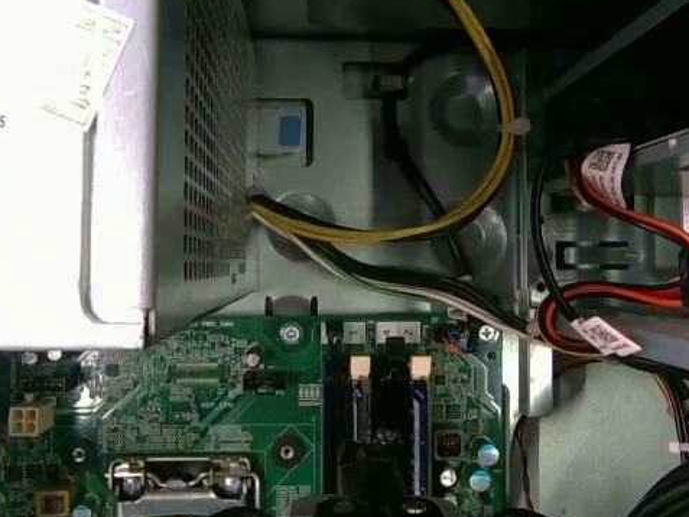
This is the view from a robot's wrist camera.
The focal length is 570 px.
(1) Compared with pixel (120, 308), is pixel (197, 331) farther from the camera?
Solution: Yep
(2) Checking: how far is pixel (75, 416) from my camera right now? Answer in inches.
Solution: 8.1 inches
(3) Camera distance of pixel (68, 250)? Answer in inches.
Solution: 2.7 inches
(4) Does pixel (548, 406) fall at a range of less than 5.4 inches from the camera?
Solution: Nope
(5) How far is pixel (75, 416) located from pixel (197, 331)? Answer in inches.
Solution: 2.1 inches
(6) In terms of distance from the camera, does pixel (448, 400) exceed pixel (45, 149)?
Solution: Yep
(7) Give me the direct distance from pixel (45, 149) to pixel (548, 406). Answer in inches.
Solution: 8.1 inches
